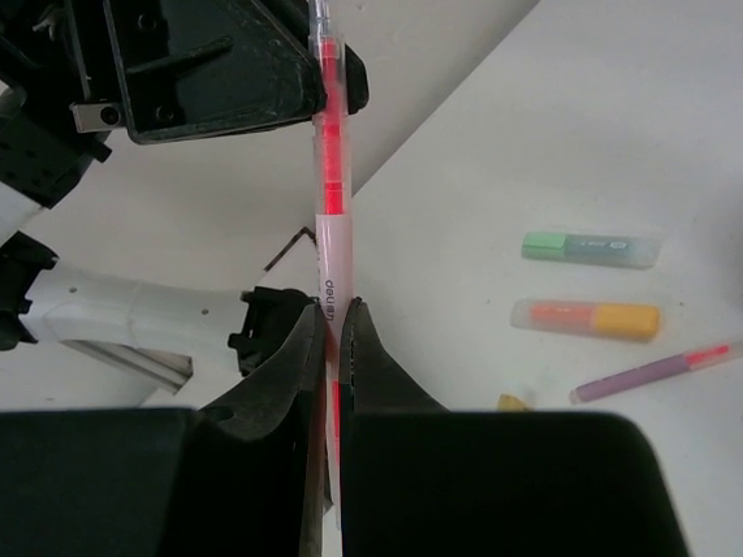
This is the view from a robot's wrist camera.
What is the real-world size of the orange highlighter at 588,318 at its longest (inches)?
Measured end to end, the orange highlighter at 588,318 is approximately 4.8 in.
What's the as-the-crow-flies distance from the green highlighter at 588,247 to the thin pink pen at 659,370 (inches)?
The 3D distance between the green highlighter at 588,247 and the thin pink pen comes to 4.7 in.
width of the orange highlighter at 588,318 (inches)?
The real width of the orange highlighter at 588,318 is roughly 1.0 in.
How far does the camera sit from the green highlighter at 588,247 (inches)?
Along the camera's viewing axis, the green highlighter at 588,247 is 17.0 in out.
